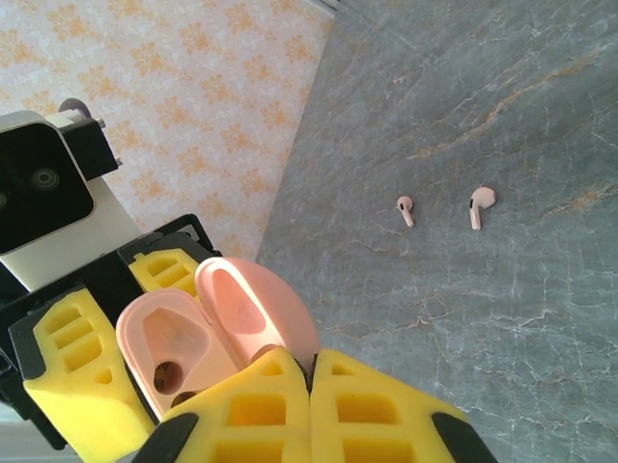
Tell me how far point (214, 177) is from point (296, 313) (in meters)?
0.685

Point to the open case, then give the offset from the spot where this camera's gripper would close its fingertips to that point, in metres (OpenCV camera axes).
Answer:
[179, 341], offset (-0.038, -0.004, 0.011)

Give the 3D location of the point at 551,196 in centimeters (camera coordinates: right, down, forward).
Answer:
(15.8, -2.1, 24.8)

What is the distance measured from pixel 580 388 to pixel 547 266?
0.234 ft

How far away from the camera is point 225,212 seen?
0.759 m

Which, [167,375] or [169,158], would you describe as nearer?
[167,375]

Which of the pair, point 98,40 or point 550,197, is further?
point 98,40

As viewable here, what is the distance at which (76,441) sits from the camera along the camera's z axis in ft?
0.347

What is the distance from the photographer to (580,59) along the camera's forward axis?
0.256 m

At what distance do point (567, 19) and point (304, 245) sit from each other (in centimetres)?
38.5

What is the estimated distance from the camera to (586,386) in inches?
7.96

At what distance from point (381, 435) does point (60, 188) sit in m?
0.147

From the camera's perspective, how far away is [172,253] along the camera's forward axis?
0.149 m

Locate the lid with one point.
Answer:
(253, 307)

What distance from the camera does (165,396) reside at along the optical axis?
9.6 centimetres

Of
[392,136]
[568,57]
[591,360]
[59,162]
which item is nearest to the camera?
[59,162]

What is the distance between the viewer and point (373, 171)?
1.460 feet

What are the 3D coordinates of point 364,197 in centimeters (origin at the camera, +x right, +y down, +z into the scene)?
(6.1, -3.7, 44.7)

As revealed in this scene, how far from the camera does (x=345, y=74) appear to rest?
1.940ft
